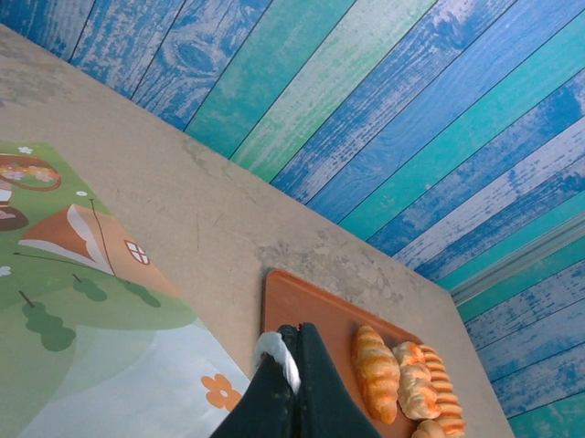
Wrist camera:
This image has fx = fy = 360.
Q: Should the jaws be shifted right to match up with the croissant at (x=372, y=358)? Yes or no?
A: Yes
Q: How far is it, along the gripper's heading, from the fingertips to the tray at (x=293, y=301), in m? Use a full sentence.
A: The remaining forward travel before the fingers are even with the tray at (x=293, y=301) is 0.334 m.
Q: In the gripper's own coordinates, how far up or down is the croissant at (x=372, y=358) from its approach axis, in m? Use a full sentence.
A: For the arm to point straight at the croissant at (x=372, y=358), its up/down shift in the gripper's own frame is 0.323 m down.
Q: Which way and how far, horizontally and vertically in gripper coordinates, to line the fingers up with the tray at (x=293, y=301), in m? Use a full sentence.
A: The in-plane displacement from the gripper axis to the tray at (x=293, y=301) amounts to 0.003 m left and 0.266 m down.
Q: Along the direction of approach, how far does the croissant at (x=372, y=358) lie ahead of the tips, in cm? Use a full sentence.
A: Only counting the approach direction, the croissant at (x=372, y=358) is forward of the fingertip plane by 28.3 cm.
